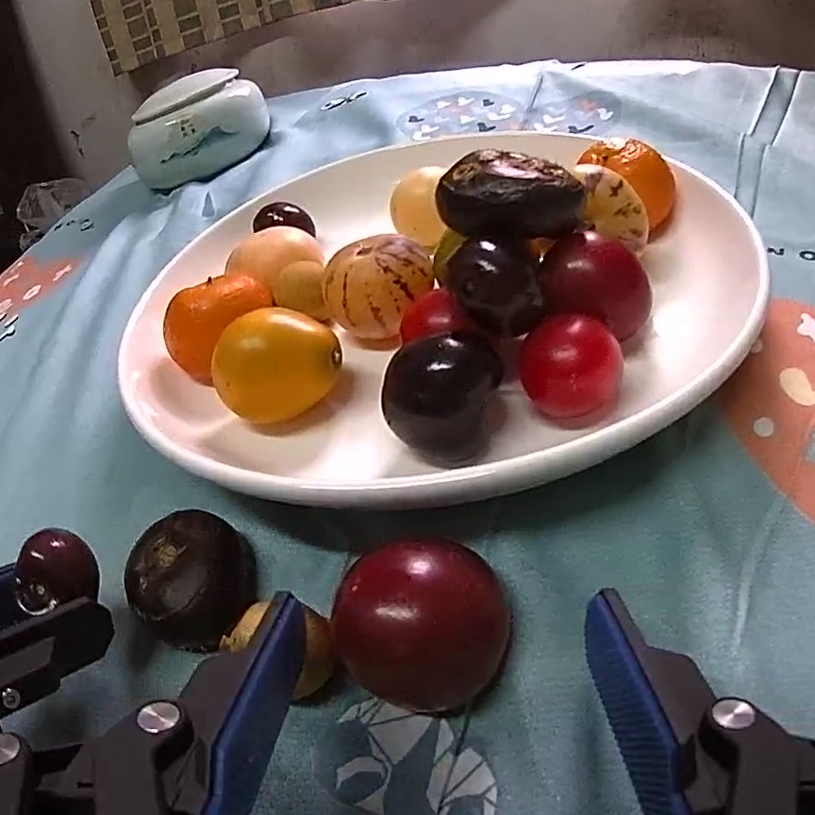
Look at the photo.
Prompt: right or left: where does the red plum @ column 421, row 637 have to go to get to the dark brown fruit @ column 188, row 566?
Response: left

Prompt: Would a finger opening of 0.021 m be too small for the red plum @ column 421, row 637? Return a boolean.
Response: True

